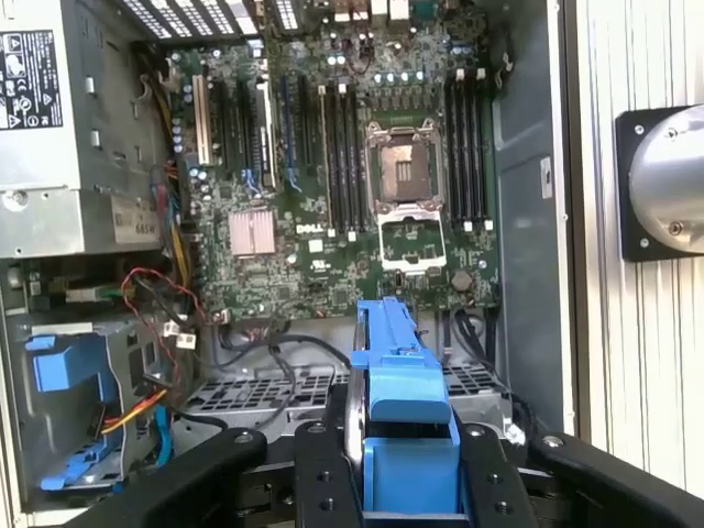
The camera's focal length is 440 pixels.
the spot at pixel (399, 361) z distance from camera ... 5 inches.
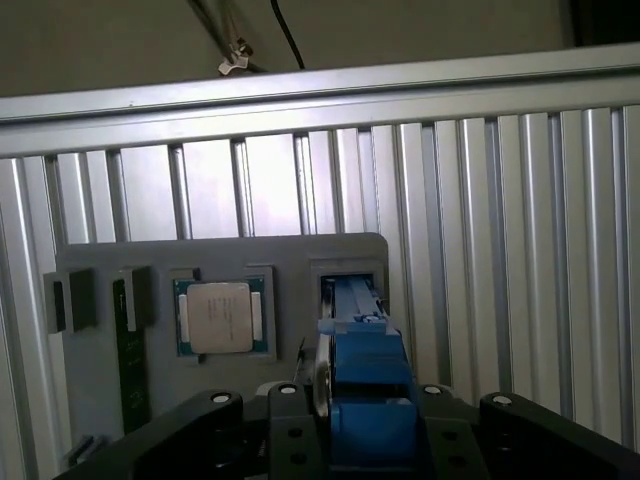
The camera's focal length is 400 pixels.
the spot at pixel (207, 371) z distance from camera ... 10 inches.
